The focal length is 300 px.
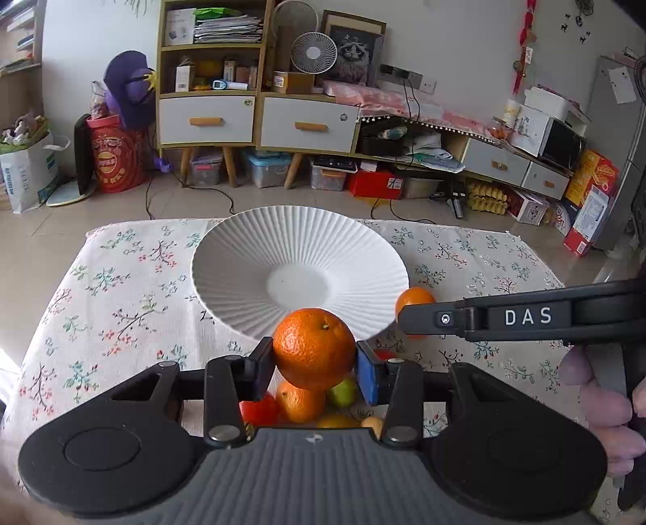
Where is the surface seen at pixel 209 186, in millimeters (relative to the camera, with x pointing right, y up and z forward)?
(-429, 367, 1142)

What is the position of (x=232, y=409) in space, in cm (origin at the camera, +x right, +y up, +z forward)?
(-2.1, -3.5, 7.1)

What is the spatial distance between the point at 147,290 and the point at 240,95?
89.6cm

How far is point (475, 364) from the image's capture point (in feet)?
0.881

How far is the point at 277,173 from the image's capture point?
3.853 ft

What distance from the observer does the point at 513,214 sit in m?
1.461

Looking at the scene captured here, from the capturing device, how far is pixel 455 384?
3.24 inches

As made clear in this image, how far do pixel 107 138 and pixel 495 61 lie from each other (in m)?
1.890

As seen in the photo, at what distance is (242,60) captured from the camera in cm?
95.0

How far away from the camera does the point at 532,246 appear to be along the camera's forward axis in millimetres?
1283

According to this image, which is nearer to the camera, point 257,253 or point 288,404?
point 288,404

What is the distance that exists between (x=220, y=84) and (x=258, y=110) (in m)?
0.180

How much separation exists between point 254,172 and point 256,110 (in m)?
0.281

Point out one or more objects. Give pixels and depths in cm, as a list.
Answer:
- white ribbed plate [299, 259]: 33.5 cm
- flowered table [121, 291]: 27.2 cm

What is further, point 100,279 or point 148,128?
point 148,128

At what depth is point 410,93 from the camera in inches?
42.72

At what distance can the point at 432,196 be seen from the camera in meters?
1.340

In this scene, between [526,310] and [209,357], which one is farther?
[209,357]
